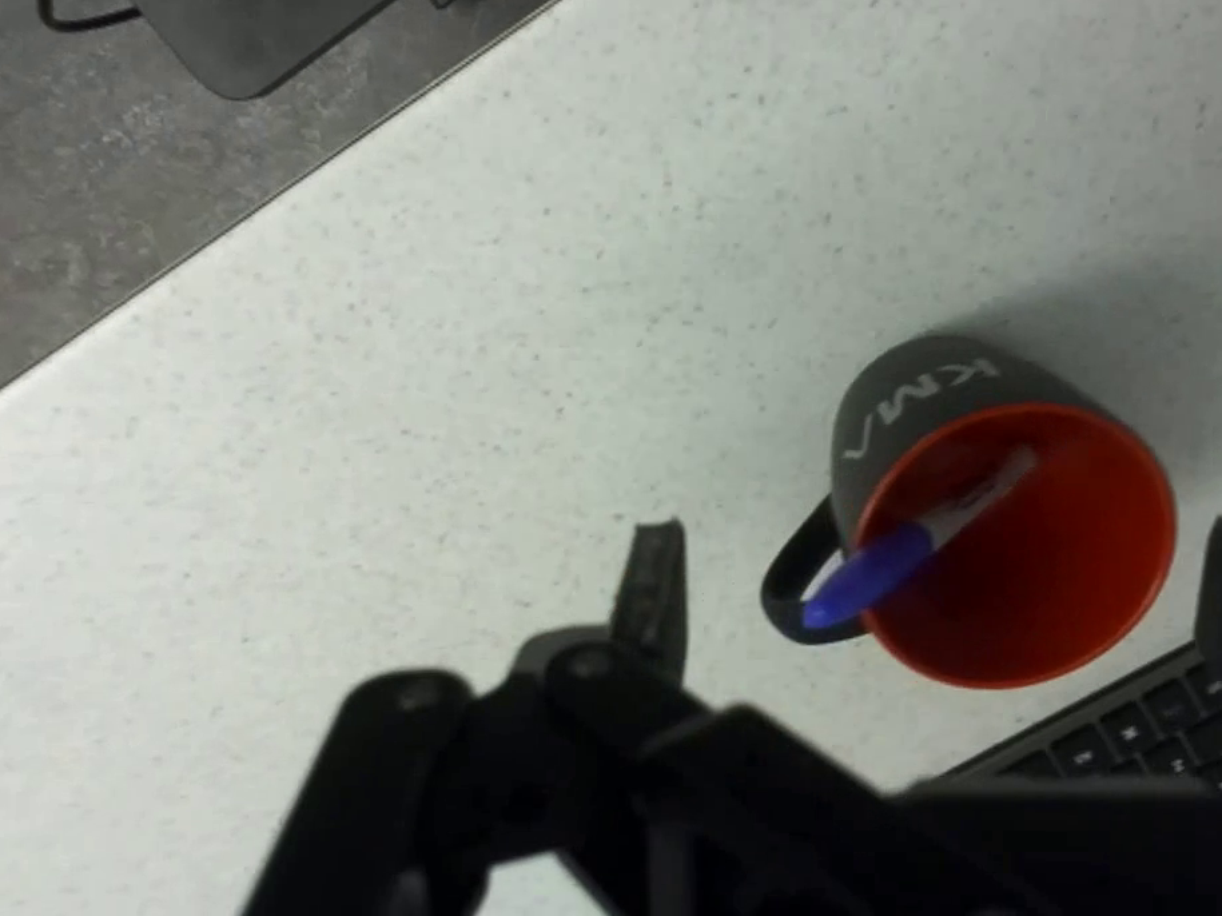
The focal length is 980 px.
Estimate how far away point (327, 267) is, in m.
0.307
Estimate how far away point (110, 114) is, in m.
1.159
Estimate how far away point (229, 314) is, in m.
0.310
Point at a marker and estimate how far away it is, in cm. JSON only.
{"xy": [886, 564], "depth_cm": 25.6}
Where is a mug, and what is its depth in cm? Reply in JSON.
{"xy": [1029, 593], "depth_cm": 30.9}
